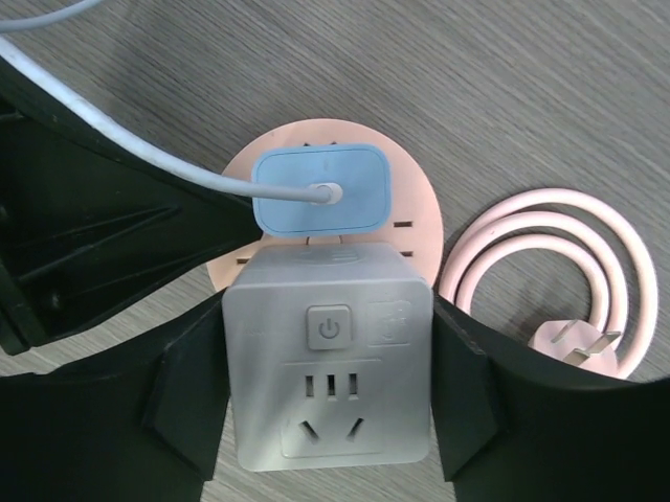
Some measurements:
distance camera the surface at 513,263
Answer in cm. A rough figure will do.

20 cm

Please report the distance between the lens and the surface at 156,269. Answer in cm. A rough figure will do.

14 cm

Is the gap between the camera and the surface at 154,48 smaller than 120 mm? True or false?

False

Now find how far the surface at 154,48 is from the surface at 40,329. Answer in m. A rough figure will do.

0.13 m

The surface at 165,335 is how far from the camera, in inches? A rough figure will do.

4 in

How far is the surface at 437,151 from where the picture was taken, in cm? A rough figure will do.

19 cm

